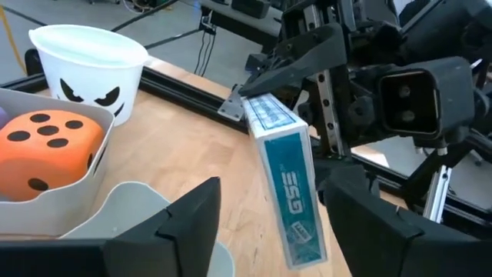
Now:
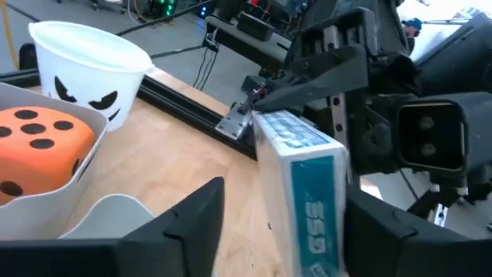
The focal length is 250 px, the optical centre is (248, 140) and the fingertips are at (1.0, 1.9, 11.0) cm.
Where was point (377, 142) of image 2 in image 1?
[361, 113]
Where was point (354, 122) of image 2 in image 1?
[340, 96]
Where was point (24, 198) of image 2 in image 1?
[49, 192]
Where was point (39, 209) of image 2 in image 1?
[63, 200]
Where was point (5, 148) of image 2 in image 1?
[27, 150]
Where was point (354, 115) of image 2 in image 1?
[340, 89]
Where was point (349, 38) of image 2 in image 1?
[329, 15]
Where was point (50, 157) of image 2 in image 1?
[66, 154]
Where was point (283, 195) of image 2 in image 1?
[263, 169]
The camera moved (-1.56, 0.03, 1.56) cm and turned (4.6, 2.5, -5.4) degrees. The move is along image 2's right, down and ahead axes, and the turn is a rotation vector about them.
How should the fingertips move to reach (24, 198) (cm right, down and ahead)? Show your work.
In image 1: (49, 192)
Lens distortion: small
Without the rotation = (49, 192) rotated by (-4.6, -2.5, 5.4) degrees = (21, 195)
Parallax in x = 21 - 24 = -3 px, too small to triangulate
Depth ≈ 18.7 cm
Right of the camera ≈ -17.0 cm
Down from the camera ≈ 4.4 cm
From the fingertips = (right, down, depth) - fingertips = (-17.0, 4.4, 18.7) - (1.0, 1.9, 11.0) = (-18.0, 2.5, 7.7) cm
Between the fingers? no
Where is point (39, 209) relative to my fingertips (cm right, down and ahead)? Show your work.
In image 1: (63, 200)
Lens distortion: small
Without the rotation = (63, 200) rotated by (-4.6, -2.5, 5.4) degrees = (35, 205)
Parallax in x = 35 - 39 = -4 px, too small to triangulate
Depth ≈ 20.1 cm
Right of the camera ≈ -17.0 cm
Down from the camera ≈ 5.6 cm
From the fingertips = (right, down, depth) - fingertips = (-17.0, 5.6, 20.1) - (1.0, 1.9, 11.0) = (-18.0, 3.7, 9.1) cm
Between the fingers? no
